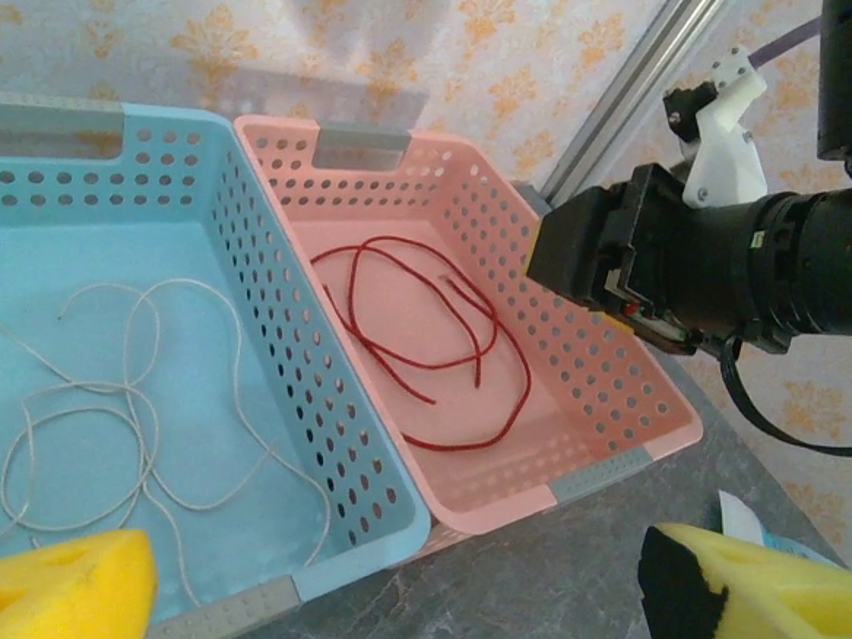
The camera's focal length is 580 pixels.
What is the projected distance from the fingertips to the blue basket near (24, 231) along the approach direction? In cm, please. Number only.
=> 27.2
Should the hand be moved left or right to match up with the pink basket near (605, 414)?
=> right
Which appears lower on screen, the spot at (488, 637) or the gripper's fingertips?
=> the spot at (488, 637)
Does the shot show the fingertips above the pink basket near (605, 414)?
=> nope
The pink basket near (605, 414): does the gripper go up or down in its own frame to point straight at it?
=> down
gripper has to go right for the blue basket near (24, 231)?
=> nope
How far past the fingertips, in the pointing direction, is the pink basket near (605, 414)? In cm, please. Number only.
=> 27.0
